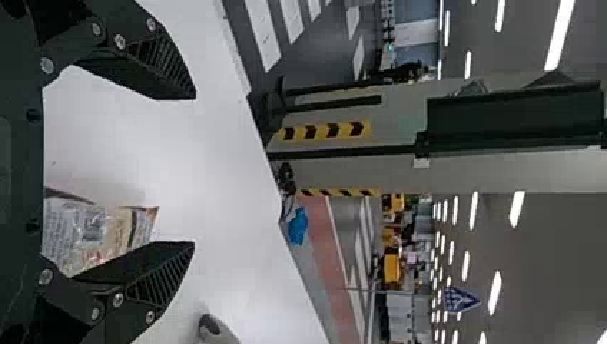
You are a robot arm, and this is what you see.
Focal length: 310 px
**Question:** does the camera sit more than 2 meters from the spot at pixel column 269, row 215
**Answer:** no

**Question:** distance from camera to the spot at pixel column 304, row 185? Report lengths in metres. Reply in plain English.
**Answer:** Somewhere near 2.825 meters.

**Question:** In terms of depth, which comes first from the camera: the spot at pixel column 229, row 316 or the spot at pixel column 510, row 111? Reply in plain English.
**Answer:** Should be the spot at pixel column 229, row 316.

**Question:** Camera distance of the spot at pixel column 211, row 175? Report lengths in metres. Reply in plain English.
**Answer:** 0.558 meters from the camera.

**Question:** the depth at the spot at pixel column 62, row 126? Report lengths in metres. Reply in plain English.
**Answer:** I'd say 0.315 meters.

